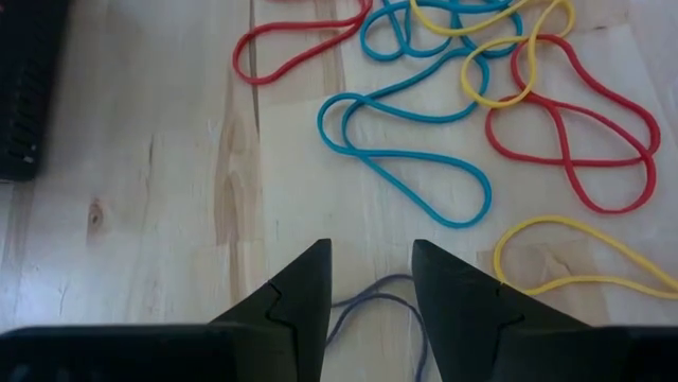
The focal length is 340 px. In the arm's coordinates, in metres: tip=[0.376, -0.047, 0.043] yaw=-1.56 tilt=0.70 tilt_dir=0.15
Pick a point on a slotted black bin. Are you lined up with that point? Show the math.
Slotted black bin: pixel (32, 17)
Spot straight below the gripper: (376, 267)
Offset right in the picture ~ -0.166 m
Offset up in the picture ~ 0.121 m
Picture right, in the arm's axes = (cos(yaw), sin(yaw)) = (cos(-1.56), sin(-1.56)) = (0.011, -1.000)
Picture up, in the arm's axes = (-sin(yaw), cos(yaw)) = (1.000, 0.011)
Move = offset right * picture right + offset up * picture up = -0.166 * (0.011, -1.000) + 0.121 * (1.000, 0.011) = (0.119, 0.167) m
New position = tip + move = (0.376, -0.047) + (0.119, 0.167) = (0.495, 0.120) m
Length of the move = sqrt(0.119**2 + 0.167**2) = 0.205 m
Lined up (within 0.02 m)? 0.205 >= 0.02, so no
